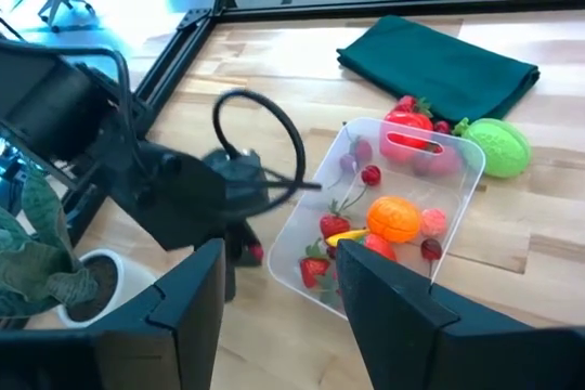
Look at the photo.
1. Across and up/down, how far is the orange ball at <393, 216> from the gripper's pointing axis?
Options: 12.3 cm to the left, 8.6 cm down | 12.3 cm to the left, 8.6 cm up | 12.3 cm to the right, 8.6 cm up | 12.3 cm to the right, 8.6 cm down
12.3 cm to the right, 8.6 cm down
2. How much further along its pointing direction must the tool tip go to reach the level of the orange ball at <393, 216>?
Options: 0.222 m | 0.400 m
0.222 m
